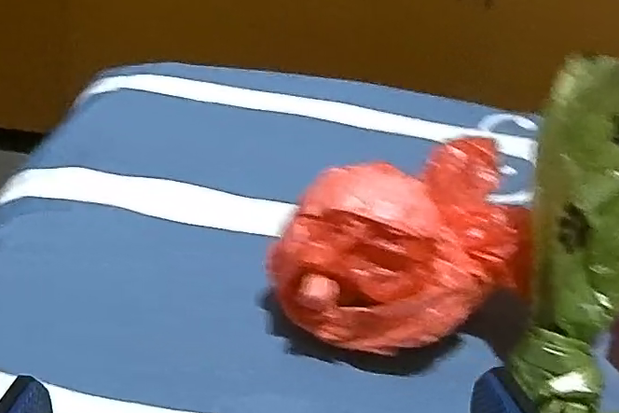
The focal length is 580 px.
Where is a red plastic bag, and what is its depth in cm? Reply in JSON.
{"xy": [382, 261], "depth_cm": 18.8}
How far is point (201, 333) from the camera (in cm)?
21.5
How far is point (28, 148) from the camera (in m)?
1.231
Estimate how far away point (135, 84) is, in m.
0.381
